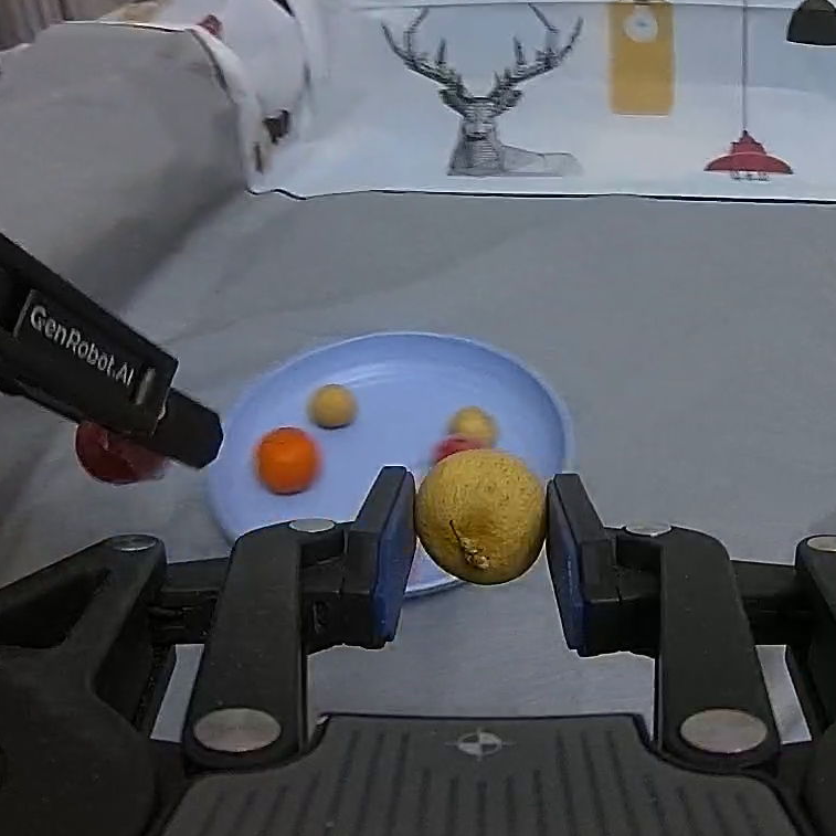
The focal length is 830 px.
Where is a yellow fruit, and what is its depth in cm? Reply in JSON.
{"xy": [482, 501], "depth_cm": 12.4}
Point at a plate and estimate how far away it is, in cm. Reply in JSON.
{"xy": [409, 382], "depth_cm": 50.8}
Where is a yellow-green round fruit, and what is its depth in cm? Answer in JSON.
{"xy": [328, 406], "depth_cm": 47.8}
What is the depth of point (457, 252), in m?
0.64
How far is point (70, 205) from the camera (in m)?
0.49
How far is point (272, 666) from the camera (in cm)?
6.8
